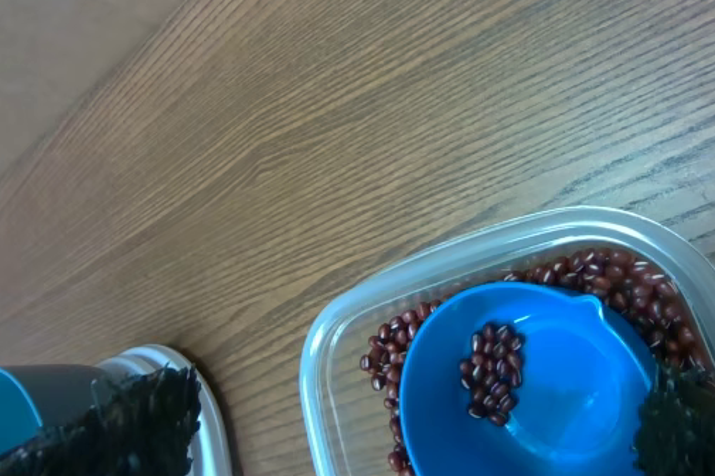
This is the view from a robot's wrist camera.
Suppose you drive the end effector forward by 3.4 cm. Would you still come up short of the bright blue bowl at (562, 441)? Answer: yes
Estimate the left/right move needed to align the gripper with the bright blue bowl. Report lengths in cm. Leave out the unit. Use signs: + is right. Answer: 5.3
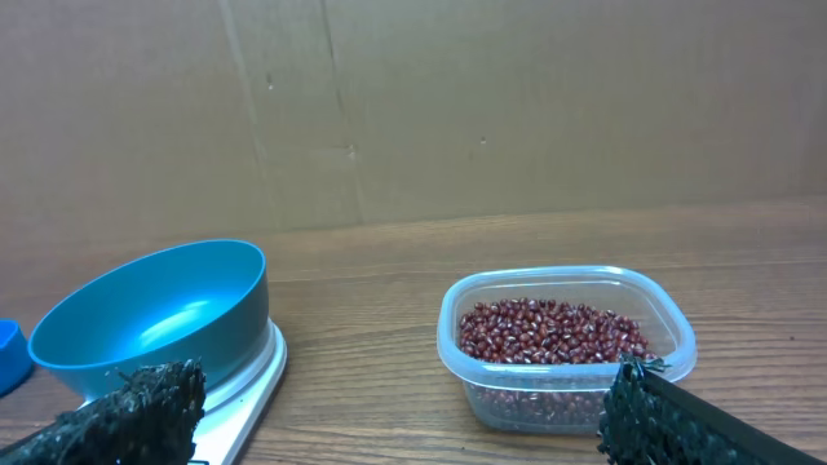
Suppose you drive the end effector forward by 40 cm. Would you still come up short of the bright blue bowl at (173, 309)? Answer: no
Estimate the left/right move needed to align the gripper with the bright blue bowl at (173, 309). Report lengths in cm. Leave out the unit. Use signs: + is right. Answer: -22.7
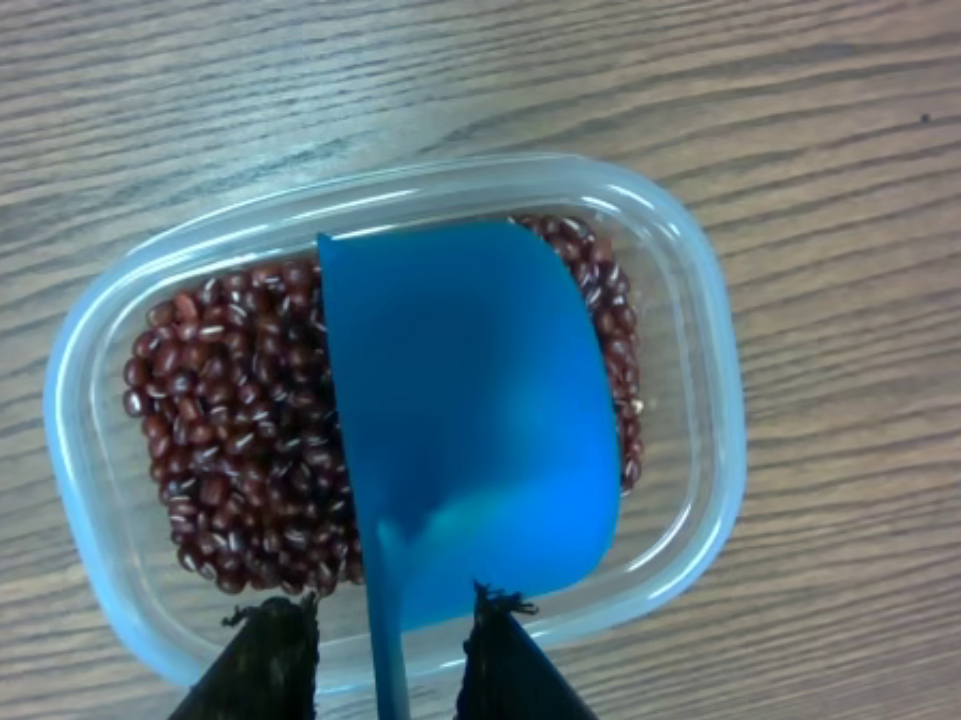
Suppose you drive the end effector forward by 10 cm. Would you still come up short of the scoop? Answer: no
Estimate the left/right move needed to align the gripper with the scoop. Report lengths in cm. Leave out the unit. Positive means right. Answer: 1.2
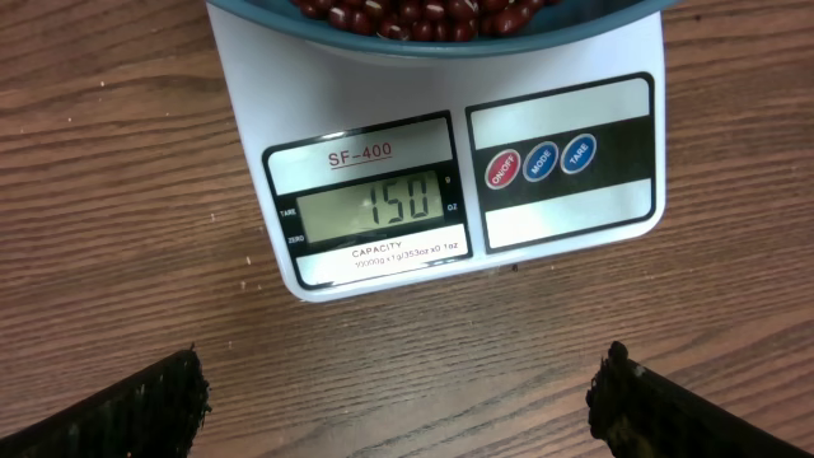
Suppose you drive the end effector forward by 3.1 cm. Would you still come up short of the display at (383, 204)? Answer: yes
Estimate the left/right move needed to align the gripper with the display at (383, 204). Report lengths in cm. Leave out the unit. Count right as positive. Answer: -0.9
